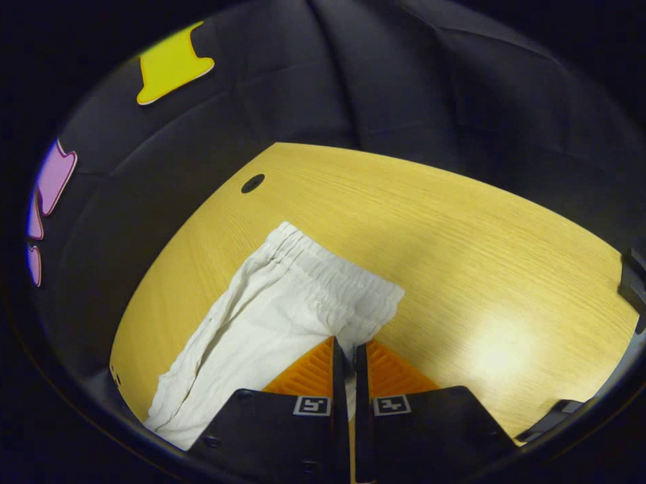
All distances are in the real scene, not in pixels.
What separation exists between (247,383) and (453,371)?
15.5cm

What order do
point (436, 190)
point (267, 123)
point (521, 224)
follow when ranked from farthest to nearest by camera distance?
1. point (267, 123)
2. point (436, 190)
3. point (521, 224)

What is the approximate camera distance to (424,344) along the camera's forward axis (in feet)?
0.357

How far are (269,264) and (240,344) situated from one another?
89 millimetres

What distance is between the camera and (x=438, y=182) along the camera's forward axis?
0.196m

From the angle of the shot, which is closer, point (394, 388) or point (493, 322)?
point (394, 388)

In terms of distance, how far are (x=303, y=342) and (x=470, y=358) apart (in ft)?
0.378

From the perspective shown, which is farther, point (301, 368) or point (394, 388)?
point (301, 368)

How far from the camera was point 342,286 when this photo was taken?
0.155 metres

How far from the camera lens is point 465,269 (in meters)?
0.132

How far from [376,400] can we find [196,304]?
0.254 m

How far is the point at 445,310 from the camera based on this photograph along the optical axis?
0.120 metres

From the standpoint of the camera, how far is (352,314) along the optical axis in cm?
13.9

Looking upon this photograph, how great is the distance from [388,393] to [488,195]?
206mm

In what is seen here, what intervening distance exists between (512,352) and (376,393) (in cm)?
9.8

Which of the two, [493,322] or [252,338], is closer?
[493,322]

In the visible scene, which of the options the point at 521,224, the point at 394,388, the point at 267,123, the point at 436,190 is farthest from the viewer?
the point at 267,123

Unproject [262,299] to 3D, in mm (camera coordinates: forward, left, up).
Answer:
(180, 54, -57)

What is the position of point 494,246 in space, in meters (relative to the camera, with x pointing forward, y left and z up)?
(0.132, -0.135, -0.003)

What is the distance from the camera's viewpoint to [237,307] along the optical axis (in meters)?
0.184

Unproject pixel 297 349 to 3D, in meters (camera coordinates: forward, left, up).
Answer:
(0.139, 0.020, -0.089)

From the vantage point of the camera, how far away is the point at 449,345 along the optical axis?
0.101 metres

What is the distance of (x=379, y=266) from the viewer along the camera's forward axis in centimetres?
16.4
